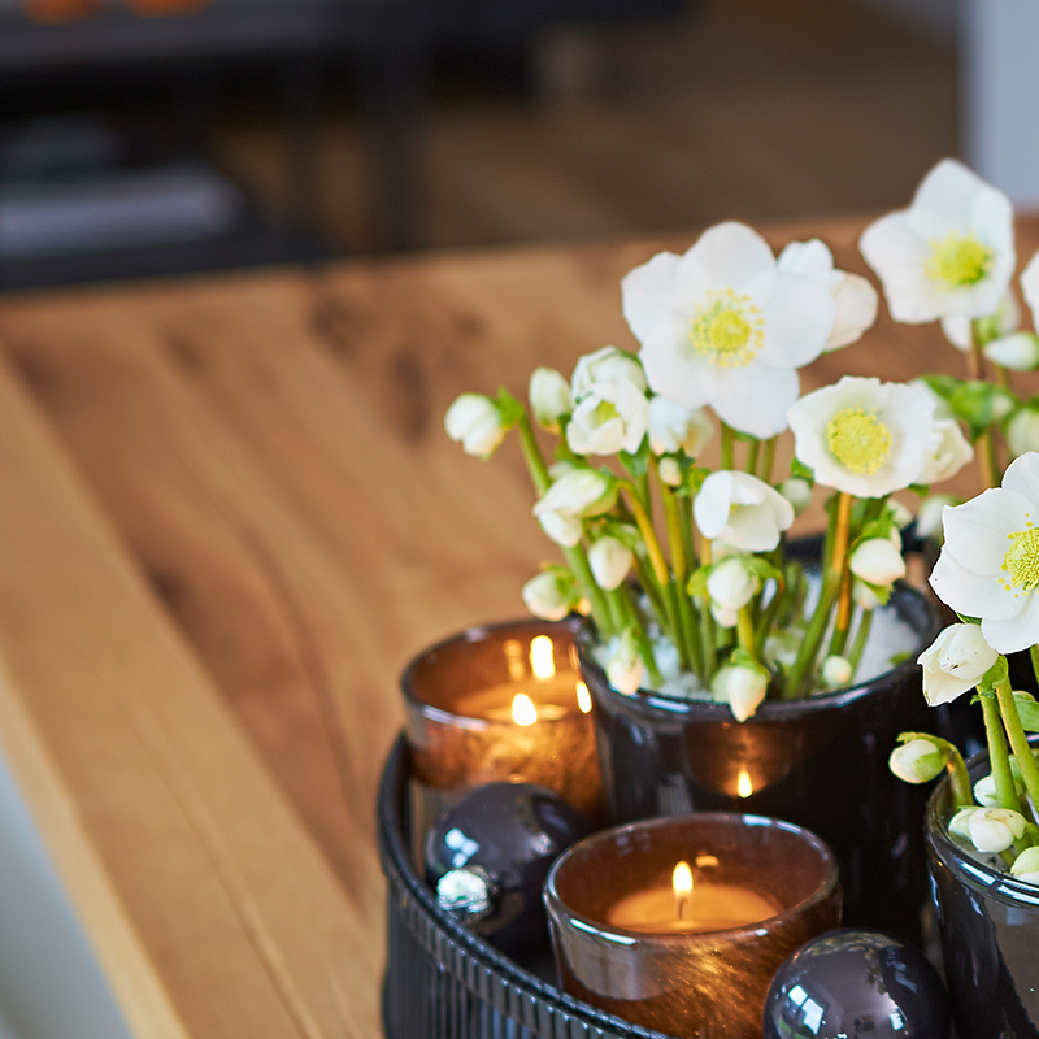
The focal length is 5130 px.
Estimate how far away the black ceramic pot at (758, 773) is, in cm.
164.5
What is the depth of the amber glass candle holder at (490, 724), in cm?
173.2
